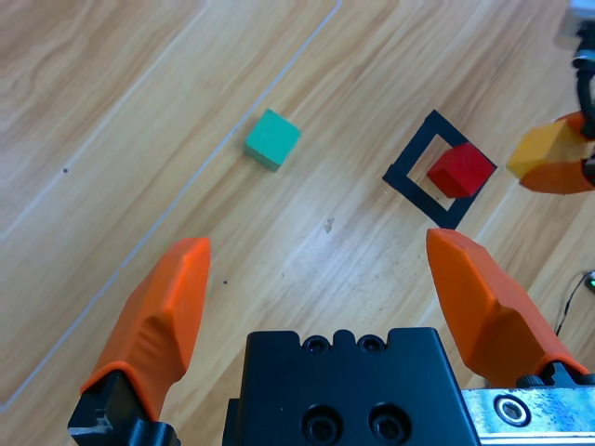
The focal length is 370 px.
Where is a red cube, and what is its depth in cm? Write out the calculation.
Pixel: (458, 171)
Edges: (441, 191), (480, 152)
Size in the image = sqrt((480 - 441)^2 + (191 - 152)^2) = 55 px
True size: about 5.5 cm
Distance from the camera = focal length * true size / size in the image = 370 * 5.5 / 55 = 37.0 cm
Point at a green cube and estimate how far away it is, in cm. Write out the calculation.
Pixel: (272, 139)
Edges: (253, 127), (289, 153)
Size in the image = sqrt((289 - 253)^2 + (153 - 127)^2) = 44 px
True size: about 4.0 cm
Distance from the camera = focal length * true size / size in the image = 370 * 4.0 / 44 = 33.6 cm
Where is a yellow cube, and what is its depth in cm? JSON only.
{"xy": [548, 150], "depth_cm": 29.2}
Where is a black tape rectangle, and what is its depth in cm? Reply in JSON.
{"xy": [406, 160], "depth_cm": 40.6}
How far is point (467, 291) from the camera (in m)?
0.108
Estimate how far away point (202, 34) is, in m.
0.371
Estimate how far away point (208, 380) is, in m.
0.364
